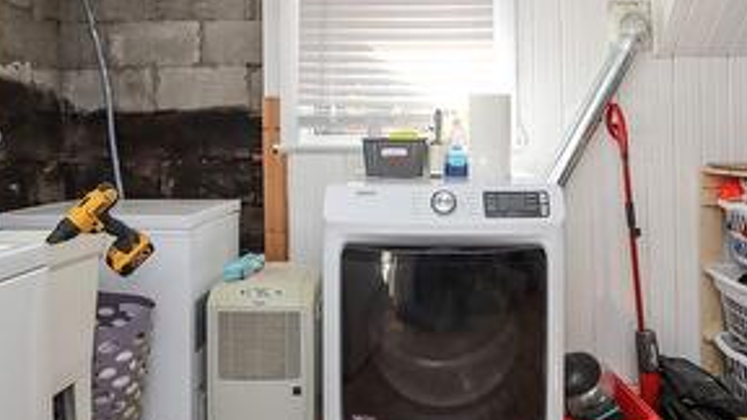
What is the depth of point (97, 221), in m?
1.534
